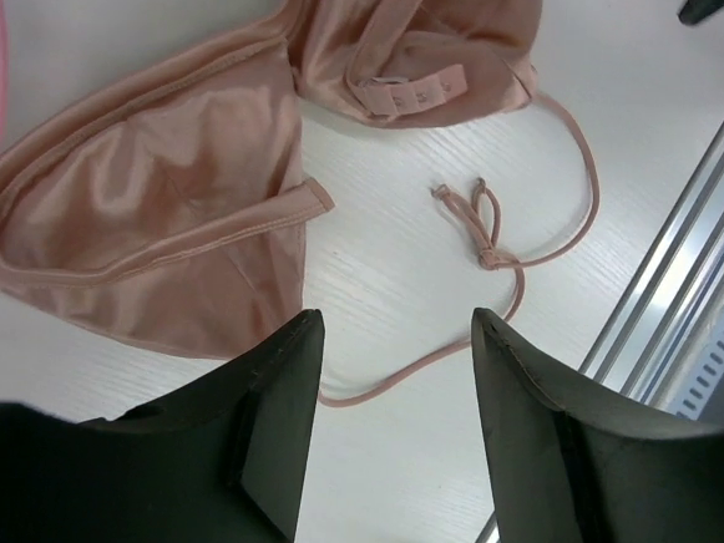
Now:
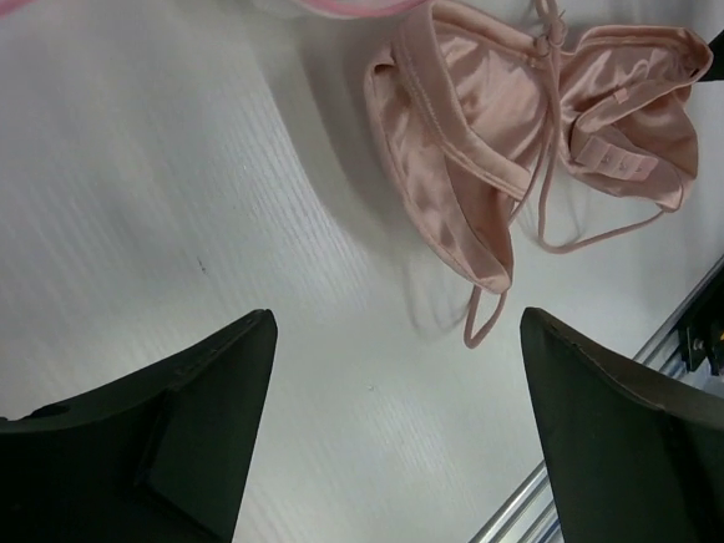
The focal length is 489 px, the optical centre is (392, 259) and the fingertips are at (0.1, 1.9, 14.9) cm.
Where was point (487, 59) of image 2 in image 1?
[144, 130]
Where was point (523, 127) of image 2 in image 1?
[260, 149]
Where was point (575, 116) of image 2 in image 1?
[346, 59]
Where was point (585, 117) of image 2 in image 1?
[359, 55]
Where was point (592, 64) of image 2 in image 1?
out of view
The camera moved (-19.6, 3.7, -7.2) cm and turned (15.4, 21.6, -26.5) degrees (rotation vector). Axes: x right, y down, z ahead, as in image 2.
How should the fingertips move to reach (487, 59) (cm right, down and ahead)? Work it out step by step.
In image 1: (144, 130)
Lens distortion: small
With the camera's turn undone = (144, 130) rotated by (-15.4, -21.6, 26.5) degrees = (-34, 81)
Shift in x = -34 − 487 = -521 px
Pixels from centre = -34 − 392 = -426 px
Depth = (focal length × move right − pixels from centre × move ahead) ÷ shift = (489 × (-19.6) − (-426) × (-7.2)) ÷ (-521) = (-9584.4 − 3067.2) ÷ (-521) = -12651.6 ÷ (-521) = 24.3 cm
Right of the camera = (x − centre x) × depth ÷ focal length = (487 − 392) × 24.3 ÷ 489 = 4.7 cm
Down from the camera = (y − centre y) × depth ÷ focal length = (59 − 259) × 24.3 ÷ 489 = -9.9 cm
From the fingertips = (right, down, depth) − fingertips = (4.7, -9.9, 24.3) − (0.1, 1.9, 14.9) = (4.6, -11.8, 9.4) cm
Would the fingertips close on that exact spot? no
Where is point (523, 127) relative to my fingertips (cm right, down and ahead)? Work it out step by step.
In image 1: (260, 149)
Lens distortion: small
With the camera's turn undone = (260, 149) rotated by (-15.4, -21.6, 26.5) degrees = (92, 173)
Shift in x = 92 − 523 = -431 px
Pixels from centre = 92 − 392 = -300 px
Depth = (focal length × move right − pixels from centre × move ahead) ÷ shift = (489 × (-19.6) − (-300) × (-7.2)) ÷ (-431) = (-9584.4 − 2160) ÷ (-431) = -11744.4 ÷ (-431) = 27.2 cm
Right of the camera = (x − centre x) × depth ÷ focal length = (523 − 392) × 27.2 ÷ 489 = 7.3 cm
Down from the camera = (y − centre y) × depth ÷ focal length = (127 − 259) × 27.2 ÷ 489 = -7.3 cm
From the fingertips = (right, down, depth) − fingertips = (7.3, -7.3, 27.2) − (0.1, 1.9, 14.9) = (7.2, -9.2, 12.3) cm
Would the fingertips close on that exact spot? no
